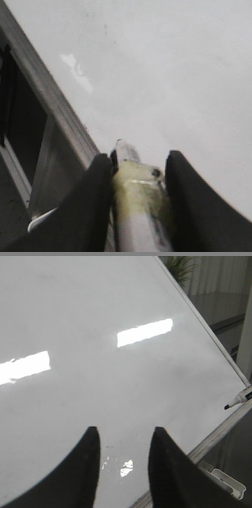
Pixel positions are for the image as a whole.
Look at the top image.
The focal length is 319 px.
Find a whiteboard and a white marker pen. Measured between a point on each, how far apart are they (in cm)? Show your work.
Whiteboard: pixel (200, 56), depth ≈ 27.8 cm
White marker pen: pixel (138, 200), depth ≈ 9.2 cm
Difference across the image ≈ 8.1 cm
Depth difference = 27.8 - 9.2 = 18.6 cm
Distance = √(difference across the image² + depth difference²) = √(8.1² + 18.6²) = 20.3 cm
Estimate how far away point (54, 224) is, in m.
0.069
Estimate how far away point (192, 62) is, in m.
0.278
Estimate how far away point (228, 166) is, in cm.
24.5
